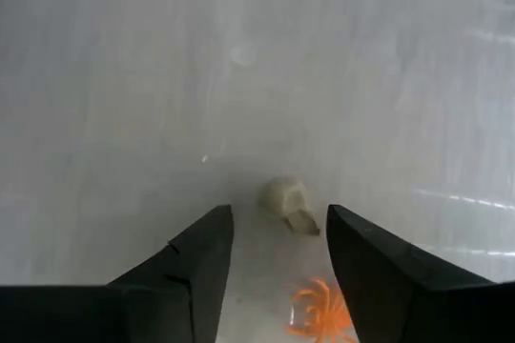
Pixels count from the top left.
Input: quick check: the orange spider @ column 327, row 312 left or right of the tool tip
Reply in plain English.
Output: To line up with the orange spider @ column 327, row 312, the gripper must shift right.
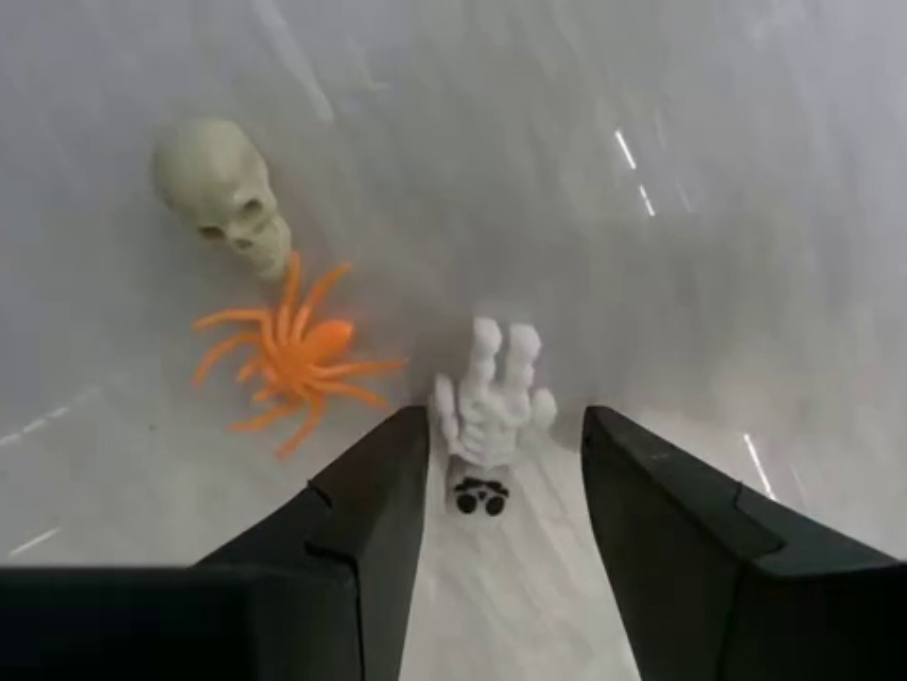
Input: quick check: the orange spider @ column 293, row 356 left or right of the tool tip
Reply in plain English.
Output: To line up with the orange spider @ column 293, row 356, the gripper must shift left.
